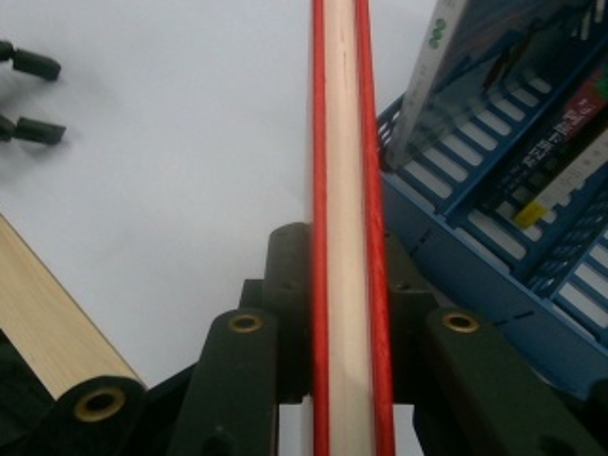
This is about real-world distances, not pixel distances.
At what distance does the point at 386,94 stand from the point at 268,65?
126 millimetres

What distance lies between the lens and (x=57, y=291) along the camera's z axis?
367 millimetres

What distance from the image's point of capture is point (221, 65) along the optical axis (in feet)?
1.422

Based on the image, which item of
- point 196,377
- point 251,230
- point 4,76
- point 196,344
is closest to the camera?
point 196,377

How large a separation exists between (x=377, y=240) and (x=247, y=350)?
0.102 ft

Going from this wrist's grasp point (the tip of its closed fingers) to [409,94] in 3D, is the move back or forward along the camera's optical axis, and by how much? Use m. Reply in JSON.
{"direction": "forward", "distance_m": 0.191}

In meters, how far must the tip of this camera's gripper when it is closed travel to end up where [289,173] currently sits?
0.283

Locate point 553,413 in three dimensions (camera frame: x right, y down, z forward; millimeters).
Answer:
(32, 23, 53)

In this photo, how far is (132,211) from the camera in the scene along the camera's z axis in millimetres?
376

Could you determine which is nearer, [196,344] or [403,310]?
[403,310]

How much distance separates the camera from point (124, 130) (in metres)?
0.406

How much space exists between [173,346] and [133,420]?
30.1 centimetres

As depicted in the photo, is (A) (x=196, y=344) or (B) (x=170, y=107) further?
(B) (x=170, y=107)

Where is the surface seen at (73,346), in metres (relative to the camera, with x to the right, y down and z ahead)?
(-0.200, 0.103, 0.349)

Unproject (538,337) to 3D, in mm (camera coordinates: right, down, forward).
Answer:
(159, 74, 282)

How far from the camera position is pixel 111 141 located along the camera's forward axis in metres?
0.402

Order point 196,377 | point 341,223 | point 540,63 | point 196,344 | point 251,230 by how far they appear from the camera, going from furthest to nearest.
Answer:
point 540,63, point 251,230, point 196,344, point 341,223, point 196,377

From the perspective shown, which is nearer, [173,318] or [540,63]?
[173,318]

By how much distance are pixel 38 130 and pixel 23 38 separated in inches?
6.37

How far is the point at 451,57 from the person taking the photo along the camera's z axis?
0.268 meters

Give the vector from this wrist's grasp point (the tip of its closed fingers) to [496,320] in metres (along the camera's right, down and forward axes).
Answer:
(0.138, 0.060, 0.198)

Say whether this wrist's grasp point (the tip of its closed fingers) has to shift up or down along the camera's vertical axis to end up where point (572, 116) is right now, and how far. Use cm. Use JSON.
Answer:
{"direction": "up", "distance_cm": 7.4}

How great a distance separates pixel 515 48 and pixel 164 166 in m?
0.318

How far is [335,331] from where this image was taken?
2.86 inches

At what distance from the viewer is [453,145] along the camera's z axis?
0.398 m

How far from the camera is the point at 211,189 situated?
38.3 cm

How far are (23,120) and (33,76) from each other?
0.099 meters
